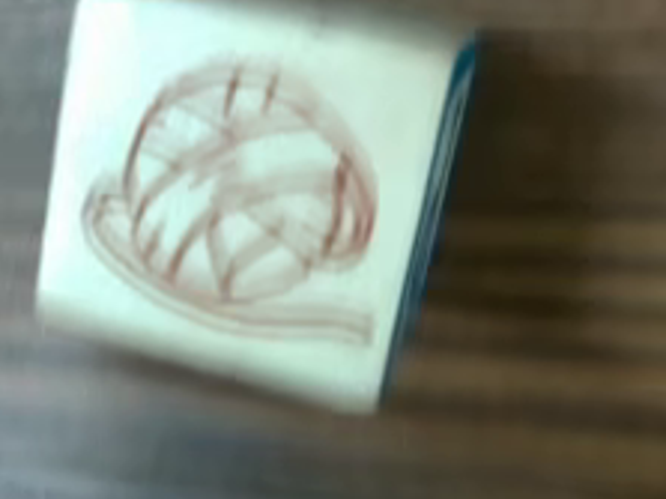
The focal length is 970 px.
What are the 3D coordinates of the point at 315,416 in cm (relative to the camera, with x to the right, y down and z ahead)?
(-0.2, 1.9, 11.3)

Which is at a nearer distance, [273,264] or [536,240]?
[273,264]

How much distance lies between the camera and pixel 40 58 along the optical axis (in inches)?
4.26

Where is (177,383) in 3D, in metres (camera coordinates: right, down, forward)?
(-0.018, 0.016, 0.116)

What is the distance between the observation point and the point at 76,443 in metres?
0.121

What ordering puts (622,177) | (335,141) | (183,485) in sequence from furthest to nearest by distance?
1. (183,485)
2. (622,177)
3. (335,141)

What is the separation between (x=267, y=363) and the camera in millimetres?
81

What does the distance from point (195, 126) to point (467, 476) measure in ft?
0.183

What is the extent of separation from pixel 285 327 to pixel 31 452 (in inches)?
2.29

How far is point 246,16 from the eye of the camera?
0.072 meters

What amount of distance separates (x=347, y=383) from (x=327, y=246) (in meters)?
0.012

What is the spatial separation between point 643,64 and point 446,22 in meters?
0.020

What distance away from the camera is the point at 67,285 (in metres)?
0.083

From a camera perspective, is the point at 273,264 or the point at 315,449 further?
the point at 315,449

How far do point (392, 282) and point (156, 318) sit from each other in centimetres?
2.0

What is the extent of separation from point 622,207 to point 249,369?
0.043 m

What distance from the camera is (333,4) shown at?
0.100 meters

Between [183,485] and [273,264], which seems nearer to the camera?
[273,264]

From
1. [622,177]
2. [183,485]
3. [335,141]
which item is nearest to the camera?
[335,141]

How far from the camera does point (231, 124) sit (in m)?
0.075

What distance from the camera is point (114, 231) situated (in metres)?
0.080

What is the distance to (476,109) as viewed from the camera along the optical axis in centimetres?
10.0

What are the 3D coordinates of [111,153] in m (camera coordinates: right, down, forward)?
(-0.018, -0.008, 0.078)
